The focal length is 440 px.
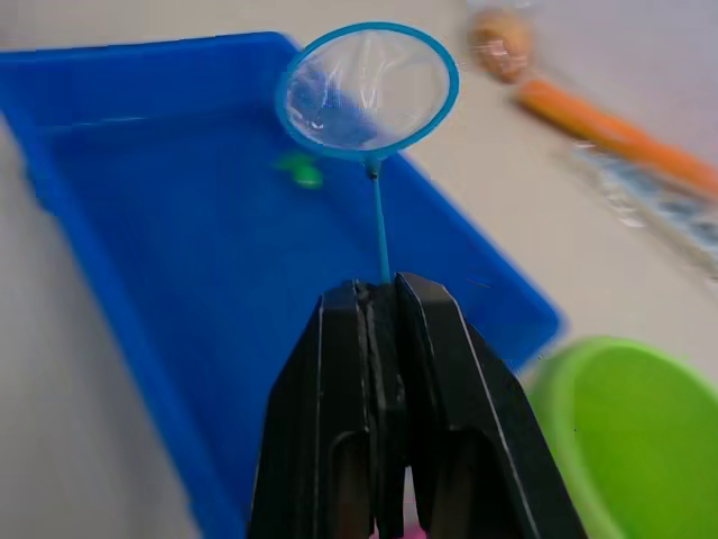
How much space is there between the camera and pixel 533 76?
61.0 cm

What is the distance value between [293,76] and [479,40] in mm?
533

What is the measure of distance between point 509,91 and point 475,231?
39.8 cm

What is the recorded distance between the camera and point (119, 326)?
168mm

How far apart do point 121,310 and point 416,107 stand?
0.143 m

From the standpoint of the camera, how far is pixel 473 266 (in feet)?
0.863

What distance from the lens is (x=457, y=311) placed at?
7.1 cm

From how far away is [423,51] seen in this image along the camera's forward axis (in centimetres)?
18.4

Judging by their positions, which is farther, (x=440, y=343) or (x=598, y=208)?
(x=598, y=208)

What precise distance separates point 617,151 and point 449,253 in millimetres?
395

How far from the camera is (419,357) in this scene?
6.6cm

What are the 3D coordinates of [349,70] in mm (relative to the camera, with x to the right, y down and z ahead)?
(-4, -82, 182)

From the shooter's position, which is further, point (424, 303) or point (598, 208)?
point (598, 208)

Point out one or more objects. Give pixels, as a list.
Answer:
- net [368, 90]

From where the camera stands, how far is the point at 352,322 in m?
0.069

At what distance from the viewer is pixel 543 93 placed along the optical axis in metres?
0.545

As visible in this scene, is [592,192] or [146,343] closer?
[146,343]

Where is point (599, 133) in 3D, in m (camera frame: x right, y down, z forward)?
(0.297, -0.165, 0.539)
